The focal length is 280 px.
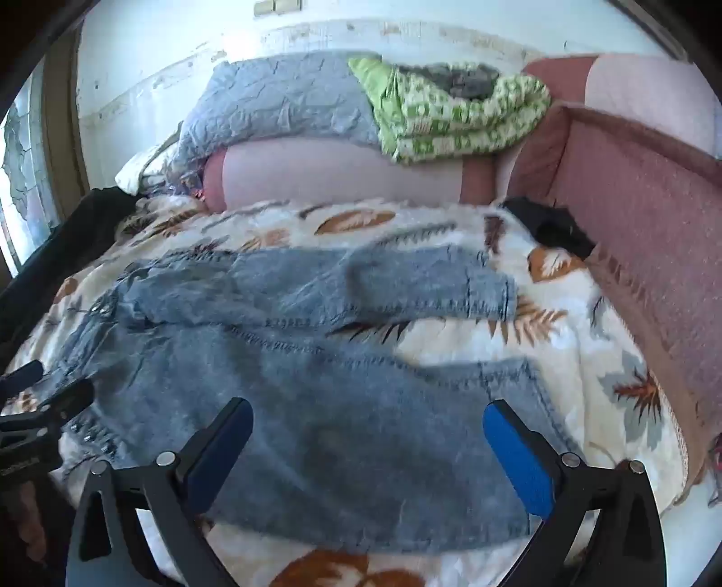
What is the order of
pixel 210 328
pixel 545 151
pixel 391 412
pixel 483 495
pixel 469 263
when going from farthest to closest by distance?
pixel 545 151 > pixel 469 263 > pixel 210 328 > pixel 391 412 > pixel 483 495

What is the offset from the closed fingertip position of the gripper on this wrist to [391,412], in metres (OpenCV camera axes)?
(0.018, 0.040, 0.084)

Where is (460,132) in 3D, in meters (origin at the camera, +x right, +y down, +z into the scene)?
(0.200, -0.397, 0.475)

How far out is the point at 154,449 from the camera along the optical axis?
0.544ft

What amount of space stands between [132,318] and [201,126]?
1.818ft

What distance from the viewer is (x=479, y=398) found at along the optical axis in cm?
21.6

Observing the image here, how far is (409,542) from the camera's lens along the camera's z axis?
0.452 feet

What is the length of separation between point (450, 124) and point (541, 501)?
59.8 cm

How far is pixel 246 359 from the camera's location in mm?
251

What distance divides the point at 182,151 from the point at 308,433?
0.78 metres

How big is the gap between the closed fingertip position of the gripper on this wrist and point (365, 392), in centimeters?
10.3

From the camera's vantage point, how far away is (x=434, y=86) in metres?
0.43

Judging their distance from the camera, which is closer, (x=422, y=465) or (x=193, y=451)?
(x=193, y=451)

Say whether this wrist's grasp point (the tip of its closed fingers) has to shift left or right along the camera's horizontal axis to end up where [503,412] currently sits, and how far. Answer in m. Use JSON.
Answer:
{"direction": "right", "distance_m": 0.051}

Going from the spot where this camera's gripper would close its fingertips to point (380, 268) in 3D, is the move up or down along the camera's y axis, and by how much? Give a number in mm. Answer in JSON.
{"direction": "up", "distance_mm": 92}

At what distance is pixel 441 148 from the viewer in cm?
49.7

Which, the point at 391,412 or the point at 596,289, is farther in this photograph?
the point at 596,289

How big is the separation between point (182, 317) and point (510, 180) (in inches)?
29.42

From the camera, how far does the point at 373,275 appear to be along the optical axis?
31.0 cm

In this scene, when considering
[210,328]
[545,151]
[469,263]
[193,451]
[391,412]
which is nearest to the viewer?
[193,451]

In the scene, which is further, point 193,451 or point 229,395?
point 229,395

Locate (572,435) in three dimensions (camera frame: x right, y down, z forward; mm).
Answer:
(192, 110, 187)

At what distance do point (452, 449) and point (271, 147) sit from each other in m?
0.71

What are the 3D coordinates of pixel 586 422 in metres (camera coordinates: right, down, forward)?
(0.220, 0.105, 0.196)

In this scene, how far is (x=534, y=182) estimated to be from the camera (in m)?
0.57

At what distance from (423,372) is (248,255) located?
0.32 meters

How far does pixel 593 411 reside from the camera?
204mm
